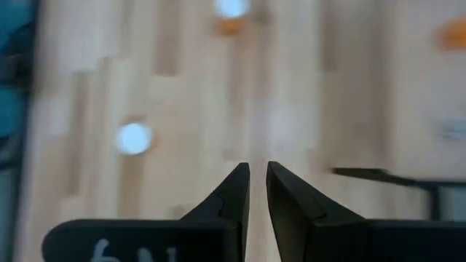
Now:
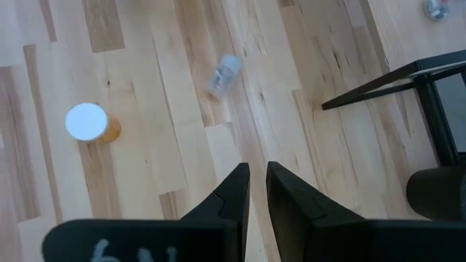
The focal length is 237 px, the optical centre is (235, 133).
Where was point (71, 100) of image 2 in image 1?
[126, 110]
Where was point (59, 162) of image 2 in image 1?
[104, 158]
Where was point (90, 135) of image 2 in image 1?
[135, 151]
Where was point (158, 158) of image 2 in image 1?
[180, 176]
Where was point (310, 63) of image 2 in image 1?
[335, 128]
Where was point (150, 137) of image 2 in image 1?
[179, 157]
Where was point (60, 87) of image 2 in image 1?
[120, 97]
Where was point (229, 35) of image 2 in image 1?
[269, 85]
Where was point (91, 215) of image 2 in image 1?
[117, 207]
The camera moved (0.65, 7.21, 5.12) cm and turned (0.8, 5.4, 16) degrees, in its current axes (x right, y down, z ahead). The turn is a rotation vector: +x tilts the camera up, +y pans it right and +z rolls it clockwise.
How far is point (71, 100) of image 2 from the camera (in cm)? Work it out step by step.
Match in image 1: (126, 110)
Lens distortion: small
Without the rotation = (126, 110) rotated by (-0.8, -5.4, -16) degrees = (96, 148)
Shift in y = 148 − 100 = 48 px
Pixels from centre = 148 − 133 = 15 px
Depth = (focal length × move down − pixels from centre × move ahead) / shift = (237 × 7.21 − 15 × 5.12) / 48 = (1708.77 − 76.8) / 48 = 1631.97 / 48 = 34.0 cm
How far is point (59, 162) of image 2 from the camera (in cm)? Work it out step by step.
Match in image 1: (104, 158)
Lens distortion: small
Without the rotation = (104, 158) rotated by (-0.8, -5.4, -16) degrees = (87, 203)
Shift in y = 203 − 162 = 41 px
Pixels from centre = 203 − 133 = 70 px
Depth = (focal length × move down − pixels from centre × move ahead) / shift = (237 × 7.21 − 70 × 5.12) / 41 = (1708.77 − 358.4) / 41 = 1350.37 / 41 = 32.9 cm
